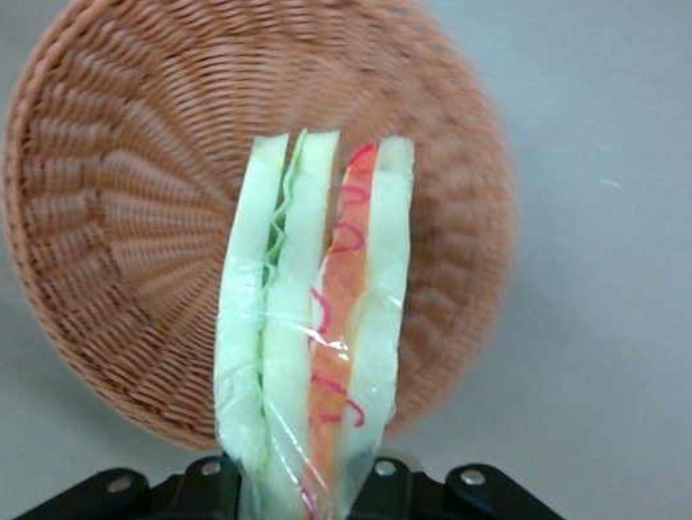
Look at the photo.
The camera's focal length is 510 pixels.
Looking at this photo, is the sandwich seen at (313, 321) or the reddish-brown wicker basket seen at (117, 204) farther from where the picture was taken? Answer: reddish-brown wicker basket
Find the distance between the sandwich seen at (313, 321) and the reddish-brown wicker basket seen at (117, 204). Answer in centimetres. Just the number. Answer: 25.6
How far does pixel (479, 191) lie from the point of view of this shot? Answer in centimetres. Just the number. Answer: 26.8
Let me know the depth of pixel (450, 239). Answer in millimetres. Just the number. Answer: 295
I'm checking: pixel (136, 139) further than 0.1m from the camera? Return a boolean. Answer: True
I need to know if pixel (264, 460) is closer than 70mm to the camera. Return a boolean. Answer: False
